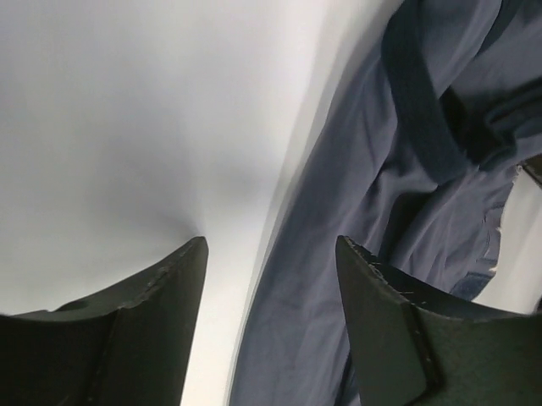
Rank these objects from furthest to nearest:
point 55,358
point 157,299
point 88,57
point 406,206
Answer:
point 406,206
point 88,57
point 157,299
point 55,358

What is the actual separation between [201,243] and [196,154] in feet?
0.121

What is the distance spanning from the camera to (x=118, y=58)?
0.114m

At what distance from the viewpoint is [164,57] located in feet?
0.397

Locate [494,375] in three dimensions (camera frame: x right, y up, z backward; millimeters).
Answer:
(33, -25, -48)

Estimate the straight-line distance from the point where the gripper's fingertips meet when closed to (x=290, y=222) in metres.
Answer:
0.027

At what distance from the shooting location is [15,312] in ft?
0.401

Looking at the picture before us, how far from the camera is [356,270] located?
110 mm

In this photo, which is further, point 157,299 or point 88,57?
point 88,57

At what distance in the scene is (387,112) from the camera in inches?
6.86

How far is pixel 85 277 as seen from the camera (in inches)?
5.12

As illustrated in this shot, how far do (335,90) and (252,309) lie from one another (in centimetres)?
12.2

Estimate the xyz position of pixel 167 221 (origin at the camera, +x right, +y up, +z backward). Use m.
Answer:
(-0.044, -0.007, -0.139)

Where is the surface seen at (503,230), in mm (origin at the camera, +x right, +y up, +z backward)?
(219, -25, -308)

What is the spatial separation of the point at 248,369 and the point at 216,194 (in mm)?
108

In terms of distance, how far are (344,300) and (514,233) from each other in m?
0.284

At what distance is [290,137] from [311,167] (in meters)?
0.021

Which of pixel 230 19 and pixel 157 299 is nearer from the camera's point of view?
pixel 157 299

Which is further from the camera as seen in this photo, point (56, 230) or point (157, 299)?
point (56, 230)

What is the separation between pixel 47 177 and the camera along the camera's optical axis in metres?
0.114

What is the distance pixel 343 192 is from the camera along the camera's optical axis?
0.576 ft

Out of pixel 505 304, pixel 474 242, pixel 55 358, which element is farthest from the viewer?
pixel 505 304

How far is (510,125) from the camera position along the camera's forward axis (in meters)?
0.233

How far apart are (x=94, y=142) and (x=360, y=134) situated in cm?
12.3

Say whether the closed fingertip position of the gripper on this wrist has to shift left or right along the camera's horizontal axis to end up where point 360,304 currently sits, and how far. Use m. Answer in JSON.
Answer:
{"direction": "right", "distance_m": 0.030}

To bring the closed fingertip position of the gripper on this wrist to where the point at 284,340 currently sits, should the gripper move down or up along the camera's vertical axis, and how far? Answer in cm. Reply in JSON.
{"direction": "down", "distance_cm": 6.3}

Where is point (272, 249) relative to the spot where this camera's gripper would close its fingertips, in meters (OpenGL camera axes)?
(0.002, -0.006, -0.023)
